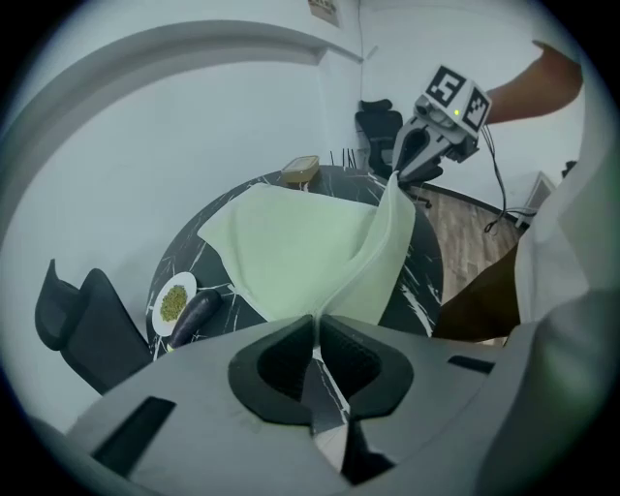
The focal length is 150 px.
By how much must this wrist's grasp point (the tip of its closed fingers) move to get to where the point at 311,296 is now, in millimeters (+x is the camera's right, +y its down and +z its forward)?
(-9, 24, 107)

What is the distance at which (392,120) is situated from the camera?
1061 mm

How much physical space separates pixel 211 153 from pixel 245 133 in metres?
0.214

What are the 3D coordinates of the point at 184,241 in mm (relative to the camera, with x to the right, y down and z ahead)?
(-432, -17, 403)

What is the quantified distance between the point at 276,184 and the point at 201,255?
13.93 inches

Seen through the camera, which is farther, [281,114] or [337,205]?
[281,114]

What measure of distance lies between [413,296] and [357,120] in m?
1.646

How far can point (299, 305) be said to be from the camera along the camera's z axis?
0.694 ft

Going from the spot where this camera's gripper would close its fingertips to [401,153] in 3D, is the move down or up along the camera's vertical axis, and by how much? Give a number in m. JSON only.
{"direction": "up", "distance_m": 0.215}

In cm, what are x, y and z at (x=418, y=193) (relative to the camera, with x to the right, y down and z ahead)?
(122.0, -61.6, 140.9)

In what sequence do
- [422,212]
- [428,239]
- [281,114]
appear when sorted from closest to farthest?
1. [428,239]
2. [422,212]
3. [281,114]

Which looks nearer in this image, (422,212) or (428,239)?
(428,239)

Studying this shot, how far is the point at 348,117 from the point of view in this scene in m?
1.098

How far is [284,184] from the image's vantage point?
0.504 meters

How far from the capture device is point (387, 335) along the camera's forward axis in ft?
0.230

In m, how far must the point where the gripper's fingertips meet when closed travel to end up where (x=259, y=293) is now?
0.164

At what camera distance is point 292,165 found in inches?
20.00

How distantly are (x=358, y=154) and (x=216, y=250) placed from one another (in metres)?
1.688

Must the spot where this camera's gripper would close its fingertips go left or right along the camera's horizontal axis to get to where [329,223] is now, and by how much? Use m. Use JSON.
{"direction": "right", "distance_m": 0.031}

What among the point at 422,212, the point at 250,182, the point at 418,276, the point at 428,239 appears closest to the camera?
the point at 418,276

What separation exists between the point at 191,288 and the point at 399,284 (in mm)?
404

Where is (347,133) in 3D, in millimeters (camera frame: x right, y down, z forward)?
(342, -1100, 1182)

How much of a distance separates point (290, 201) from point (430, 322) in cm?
41.1

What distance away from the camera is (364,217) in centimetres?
30.8

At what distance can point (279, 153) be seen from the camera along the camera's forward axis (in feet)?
2.733

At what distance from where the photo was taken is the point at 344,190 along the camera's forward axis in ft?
1.316

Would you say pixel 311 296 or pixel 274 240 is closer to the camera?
pixel 311 296
